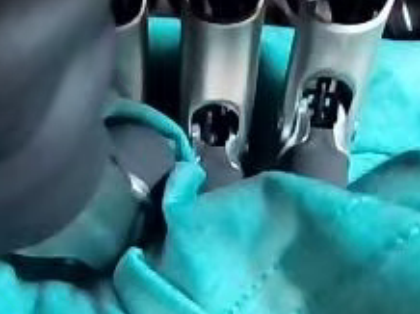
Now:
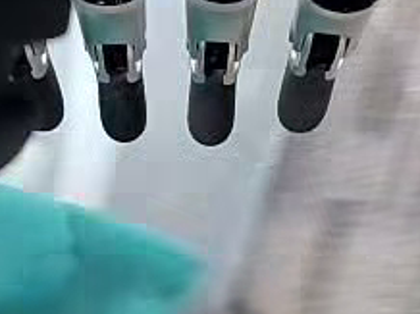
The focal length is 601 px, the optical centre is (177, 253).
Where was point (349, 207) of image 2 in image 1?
out of view
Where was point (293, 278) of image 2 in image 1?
out of view
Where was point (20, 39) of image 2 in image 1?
on the gripper
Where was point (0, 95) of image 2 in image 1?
on the gripper
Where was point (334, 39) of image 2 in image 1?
on the gripper
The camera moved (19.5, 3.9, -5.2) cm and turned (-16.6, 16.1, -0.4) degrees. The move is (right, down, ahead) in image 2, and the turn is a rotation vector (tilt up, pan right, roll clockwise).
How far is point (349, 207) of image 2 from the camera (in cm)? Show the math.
Same point in image 1: out of view, so can't triangulate
Depth ≈ 39.0 cm
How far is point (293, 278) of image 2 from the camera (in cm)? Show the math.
Same point in image 1: out of view, so can't triangulate
Depth ≈ 39.8 cm
